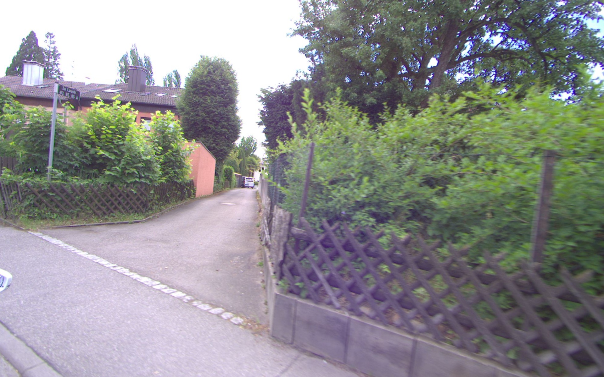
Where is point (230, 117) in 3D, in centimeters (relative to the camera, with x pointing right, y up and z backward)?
(-537, 560, -2287)

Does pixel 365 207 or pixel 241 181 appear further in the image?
pixel 241 181

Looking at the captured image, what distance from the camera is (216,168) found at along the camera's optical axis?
76.1 ft

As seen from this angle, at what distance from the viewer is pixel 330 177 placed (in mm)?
3517

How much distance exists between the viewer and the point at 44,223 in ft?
21.3

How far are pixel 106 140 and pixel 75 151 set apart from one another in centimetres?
80

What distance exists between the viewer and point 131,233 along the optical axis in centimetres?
680

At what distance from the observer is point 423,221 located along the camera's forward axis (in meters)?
3.72

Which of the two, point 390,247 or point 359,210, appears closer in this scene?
point 390,247

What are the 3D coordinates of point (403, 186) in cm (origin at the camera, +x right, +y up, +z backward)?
(114, 12, -354)

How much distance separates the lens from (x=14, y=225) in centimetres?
637

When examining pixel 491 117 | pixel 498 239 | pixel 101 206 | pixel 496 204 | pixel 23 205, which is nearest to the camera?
pixel 491 117

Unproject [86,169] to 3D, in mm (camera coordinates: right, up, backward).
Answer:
(-5807, 702, -8296)

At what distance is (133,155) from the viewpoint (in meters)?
8.29

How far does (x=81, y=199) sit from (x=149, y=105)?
2170 centimetres

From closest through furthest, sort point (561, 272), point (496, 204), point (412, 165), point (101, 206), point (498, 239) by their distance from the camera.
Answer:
point (561, 272) → point (496, 204) → point (498, 239) → point (412, 165) → point (101, 206)

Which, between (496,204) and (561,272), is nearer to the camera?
(561,272)

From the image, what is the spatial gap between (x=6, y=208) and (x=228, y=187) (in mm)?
27351

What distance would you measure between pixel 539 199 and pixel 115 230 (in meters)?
7.53

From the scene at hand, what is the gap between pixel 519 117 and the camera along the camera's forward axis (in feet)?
6.89

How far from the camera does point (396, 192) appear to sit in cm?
350

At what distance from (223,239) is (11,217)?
4.46 meters

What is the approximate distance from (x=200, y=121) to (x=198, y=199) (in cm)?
977
